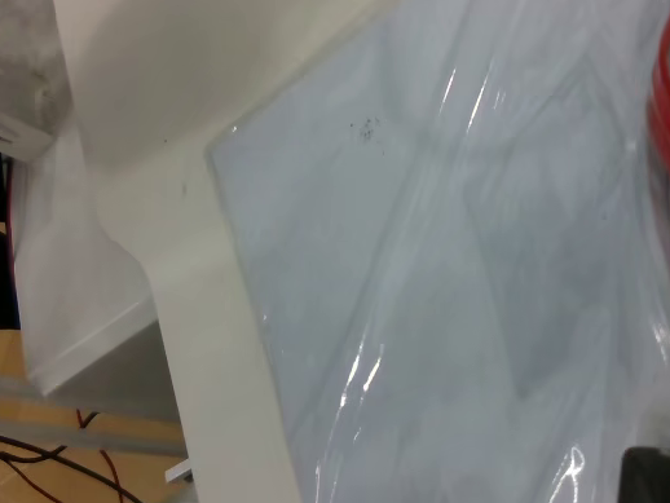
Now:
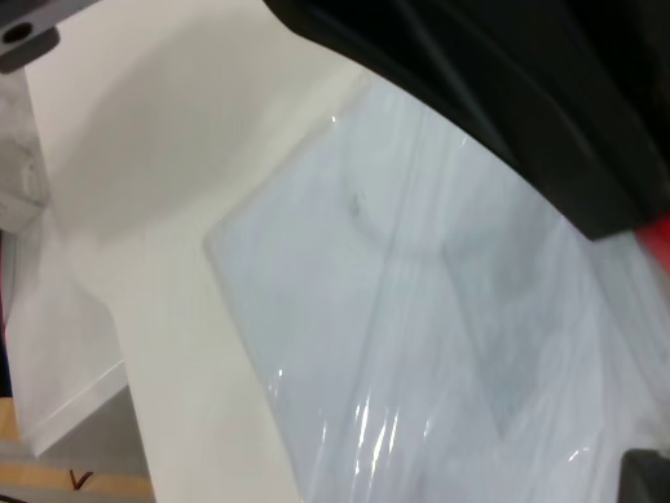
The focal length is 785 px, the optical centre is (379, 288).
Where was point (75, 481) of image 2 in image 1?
[81, 420]
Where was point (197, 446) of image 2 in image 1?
[241, 431]
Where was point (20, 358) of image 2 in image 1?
[29, 294]
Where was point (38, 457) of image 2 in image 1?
[46, 396]
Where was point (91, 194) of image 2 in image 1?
[126, 139]
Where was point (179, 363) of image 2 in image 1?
[222, 337]
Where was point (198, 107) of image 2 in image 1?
[252, 51]
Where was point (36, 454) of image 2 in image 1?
[44, 393]
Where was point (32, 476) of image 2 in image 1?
[38, 413]
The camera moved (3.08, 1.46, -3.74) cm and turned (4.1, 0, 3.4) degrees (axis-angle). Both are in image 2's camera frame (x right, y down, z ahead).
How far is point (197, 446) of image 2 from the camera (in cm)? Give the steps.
Match in image 1: (241, 431)
Lens distortion: small
Corrected for the turn = (241, 431) rotated by (-4.1, 0, -3.4) degrees = (249, 498)
Parallax in x = 249 - 197 = 52 px
Pixels from centre = 249 - 379 = -130 px
Depth = (focal length * move right - pixels from centre * move ahead) / parallax = (785 * 3.08 - (-130) * (-3.74)) / 52 = (2417.8 - 486.2) / 52 = 1931.6 / 52 = 37.1 cm
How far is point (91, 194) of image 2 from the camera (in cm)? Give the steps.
Match in image 1: (126, 139)
Lens distortion: small
Corrected for the turn = (126, 139) rotated by (-4.1, 0, -3.4) degrees = (122, 212)
Parallax in x = 122 - 91 = 31 px
Pixels from centre = 122 - 379 = -257 px
Depth = (focal length * move right - pixels from centre * move ahead) / parallax = (785 * 3.08 - (-257) * (-3.74)) / 31 = (2417.8 - 961.18) / 31 = 1456.62 / 31 = 47.0 cm
